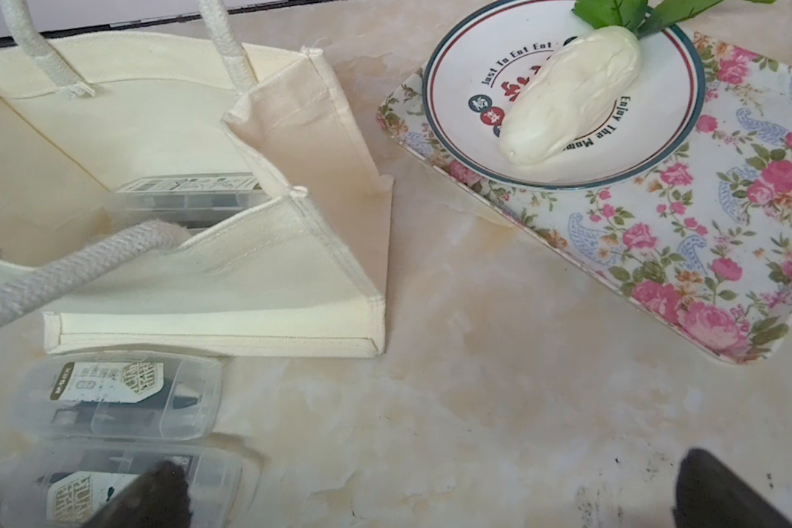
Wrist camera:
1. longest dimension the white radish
around 12.3 cm
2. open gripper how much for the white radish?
around 5.3 cm
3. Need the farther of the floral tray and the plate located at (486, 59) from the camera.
the plate
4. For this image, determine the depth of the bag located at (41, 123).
around 31.0 cm
